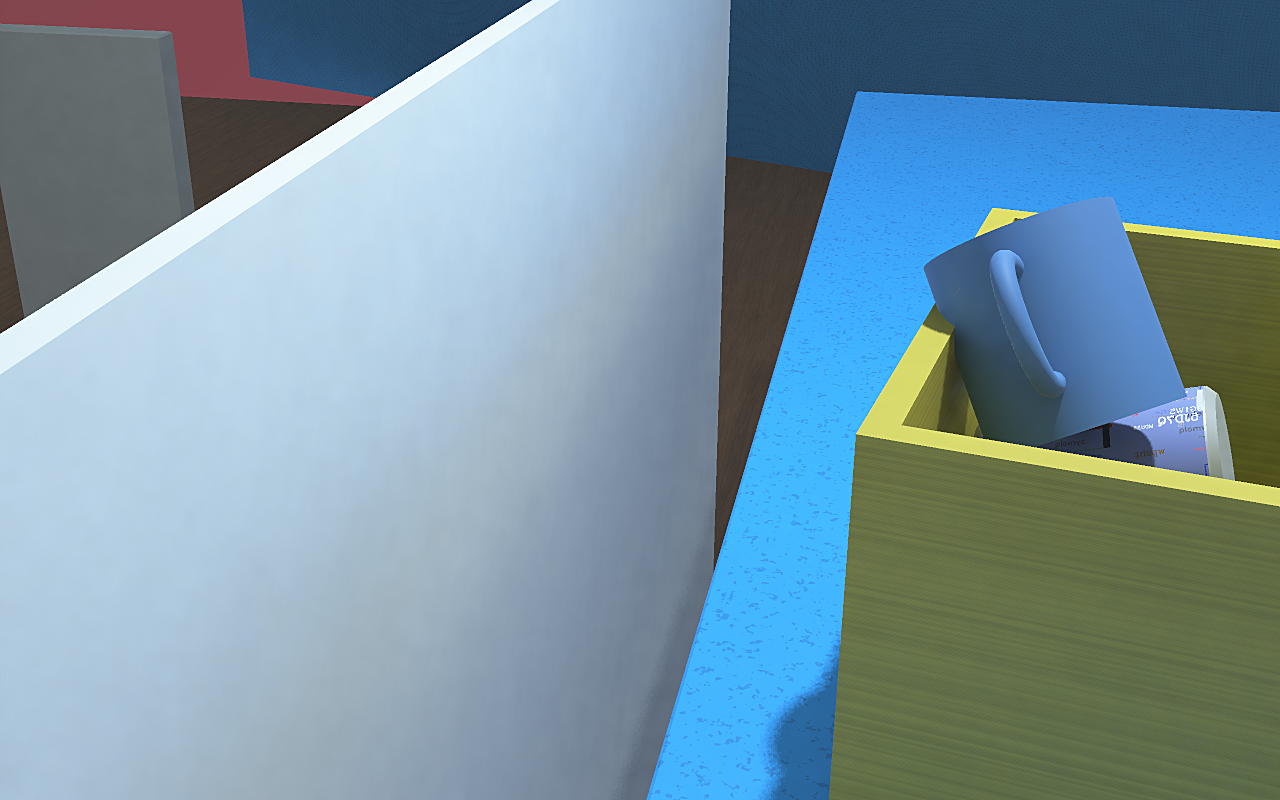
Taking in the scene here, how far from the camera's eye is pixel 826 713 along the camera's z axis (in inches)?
29.21

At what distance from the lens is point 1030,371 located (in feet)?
1.875

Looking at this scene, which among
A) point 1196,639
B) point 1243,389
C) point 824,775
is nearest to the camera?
point 1196,639

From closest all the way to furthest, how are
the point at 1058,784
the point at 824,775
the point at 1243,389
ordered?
1. the point at 1058,784
2. the point at 824,775
3. the point at 1243,389

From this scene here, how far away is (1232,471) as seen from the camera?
69.6cm

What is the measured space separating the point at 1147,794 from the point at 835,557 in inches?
13.64

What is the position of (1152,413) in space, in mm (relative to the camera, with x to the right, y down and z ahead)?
(233, 6, 665)

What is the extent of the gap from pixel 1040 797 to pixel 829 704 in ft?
0.632

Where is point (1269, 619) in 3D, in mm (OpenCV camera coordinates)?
(216, 75, 502)

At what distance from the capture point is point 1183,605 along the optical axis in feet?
1.680

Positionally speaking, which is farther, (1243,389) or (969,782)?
(1243,389)

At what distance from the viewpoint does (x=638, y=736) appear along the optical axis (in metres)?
1.783

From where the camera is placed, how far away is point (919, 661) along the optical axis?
561 mm

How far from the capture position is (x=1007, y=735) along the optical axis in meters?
0.560

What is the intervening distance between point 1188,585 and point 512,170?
62.7 cm

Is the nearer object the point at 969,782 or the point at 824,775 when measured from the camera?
the point at 969,782

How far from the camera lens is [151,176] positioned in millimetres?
3017

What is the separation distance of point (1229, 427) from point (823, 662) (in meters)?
0.248

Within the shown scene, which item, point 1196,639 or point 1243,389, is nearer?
point 1196,639

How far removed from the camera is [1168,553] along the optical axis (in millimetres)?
507

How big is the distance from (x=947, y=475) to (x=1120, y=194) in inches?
45.30

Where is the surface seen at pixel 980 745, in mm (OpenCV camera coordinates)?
(132, 134, 566)

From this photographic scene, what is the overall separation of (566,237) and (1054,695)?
2.384 feet
